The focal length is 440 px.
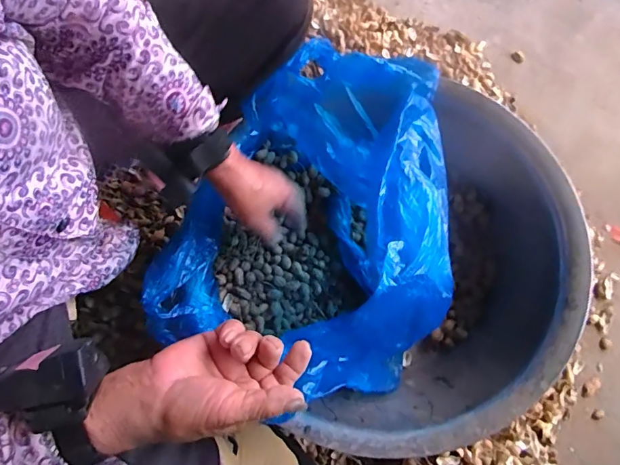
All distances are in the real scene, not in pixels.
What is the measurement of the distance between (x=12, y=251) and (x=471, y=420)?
449 millimetres

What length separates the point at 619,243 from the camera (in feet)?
2.626

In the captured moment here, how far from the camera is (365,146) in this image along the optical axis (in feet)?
1.741

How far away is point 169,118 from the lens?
38.4 centimetres

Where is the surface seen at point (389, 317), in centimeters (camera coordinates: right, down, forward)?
(7.6, 8.2, 42.9)

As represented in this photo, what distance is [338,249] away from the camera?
0.595 meters

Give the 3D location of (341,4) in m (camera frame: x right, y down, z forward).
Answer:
(0.057, -0.433, 0.840)

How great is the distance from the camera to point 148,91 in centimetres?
36.3

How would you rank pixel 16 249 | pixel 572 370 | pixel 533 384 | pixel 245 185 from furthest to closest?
1. pixel 572 370
2. pixel 533 384
3. pixel 245 185
4. pixel 16 249

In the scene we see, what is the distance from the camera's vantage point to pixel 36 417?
0.264m

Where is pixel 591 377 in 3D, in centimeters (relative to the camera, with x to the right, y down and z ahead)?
(45.4, 23.5, 74.9)

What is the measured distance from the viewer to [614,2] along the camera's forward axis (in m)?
0.921

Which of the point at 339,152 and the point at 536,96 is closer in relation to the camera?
the point at 339,152

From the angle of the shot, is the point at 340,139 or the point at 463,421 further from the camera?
the point at 340,139

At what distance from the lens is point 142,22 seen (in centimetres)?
33.9

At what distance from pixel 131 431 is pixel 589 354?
2.437 ft

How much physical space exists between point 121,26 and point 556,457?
815 millimetres

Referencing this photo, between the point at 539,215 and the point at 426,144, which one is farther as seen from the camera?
the point at 539,215

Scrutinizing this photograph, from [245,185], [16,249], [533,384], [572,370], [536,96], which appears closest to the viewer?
[16,249]

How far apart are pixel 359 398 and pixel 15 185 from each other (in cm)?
45.3

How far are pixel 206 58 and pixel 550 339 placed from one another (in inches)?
18.37

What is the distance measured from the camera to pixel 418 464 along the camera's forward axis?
0.587m

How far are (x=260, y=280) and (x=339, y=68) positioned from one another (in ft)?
0.879
